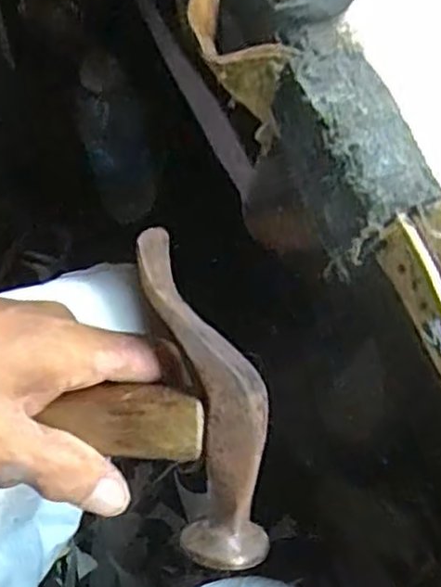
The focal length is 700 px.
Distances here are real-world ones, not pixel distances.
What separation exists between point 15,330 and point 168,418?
0.070 meters

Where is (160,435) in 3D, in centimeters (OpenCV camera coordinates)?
(-2.4, 5.7, 27.4)

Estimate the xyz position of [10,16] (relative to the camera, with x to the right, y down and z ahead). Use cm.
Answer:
(-21.0, -26.7, 73.1)

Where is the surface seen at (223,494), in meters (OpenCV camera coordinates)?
(0.001, 0.081, 0.274)

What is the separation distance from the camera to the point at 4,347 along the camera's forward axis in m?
0.266

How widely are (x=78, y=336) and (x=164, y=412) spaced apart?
47mm

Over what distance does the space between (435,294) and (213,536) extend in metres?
0.126

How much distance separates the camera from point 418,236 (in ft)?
0.931

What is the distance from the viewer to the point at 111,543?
822 millimetres

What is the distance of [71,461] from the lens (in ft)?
0.891

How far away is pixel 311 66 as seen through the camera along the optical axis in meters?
0.308

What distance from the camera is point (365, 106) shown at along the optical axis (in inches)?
11.93

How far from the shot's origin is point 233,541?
27.2 centimetres

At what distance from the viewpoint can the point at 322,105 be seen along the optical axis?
29.8 centimetres

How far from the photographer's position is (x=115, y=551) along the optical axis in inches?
32.11

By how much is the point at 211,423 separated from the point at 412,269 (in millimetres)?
96
